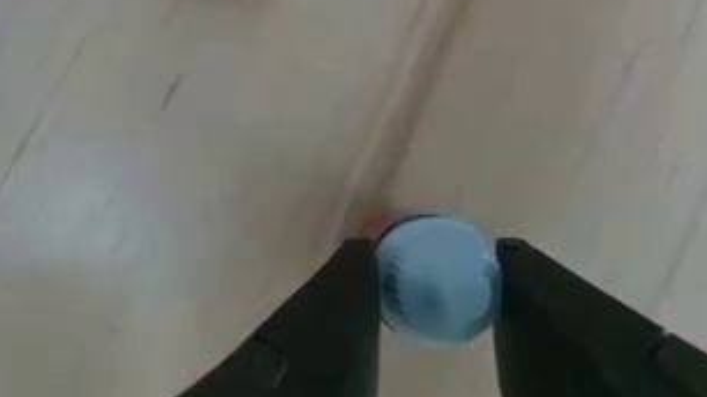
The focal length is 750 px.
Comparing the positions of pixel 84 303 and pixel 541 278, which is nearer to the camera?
pixel 541 278

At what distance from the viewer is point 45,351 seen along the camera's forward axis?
0.419 feet

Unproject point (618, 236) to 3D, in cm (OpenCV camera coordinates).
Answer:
(5.0, 0.7, 14.1)

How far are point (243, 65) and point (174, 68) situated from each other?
0.039 feet

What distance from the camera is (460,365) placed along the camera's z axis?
13.7 centimetres

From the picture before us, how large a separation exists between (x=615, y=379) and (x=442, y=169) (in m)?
0.07

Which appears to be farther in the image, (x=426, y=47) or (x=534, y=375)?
(x=426, y=47)

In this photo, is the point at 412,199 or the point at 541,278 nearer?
the point at 541,278

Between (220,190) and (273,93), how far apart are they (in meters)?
0.02

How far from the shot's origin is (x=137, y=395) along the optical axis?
129mm

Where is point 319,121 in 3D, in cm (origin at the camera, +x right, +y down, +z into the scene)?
(-0.6, -1.4, 13.4)

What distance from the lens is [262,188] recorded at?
0.13 m

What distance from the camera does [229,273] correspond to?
0.13 meters

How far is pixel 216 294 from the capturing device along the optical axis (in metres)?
0.13

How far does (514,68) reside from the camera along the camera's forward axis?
0.457 feet

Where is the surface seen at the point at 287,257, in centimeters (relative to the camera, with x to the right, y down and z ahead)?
(-1.1, 1.0, 13.3)

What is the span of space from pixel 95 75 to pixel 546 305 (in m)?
0.09

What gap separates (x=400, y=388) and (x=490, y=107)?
0.05m

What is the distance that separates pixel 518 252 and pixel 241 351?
4.5 centimetres

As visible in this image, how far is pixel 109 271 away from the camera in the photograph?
0.13 m

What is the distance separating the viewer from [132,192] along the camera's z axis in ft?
0.43
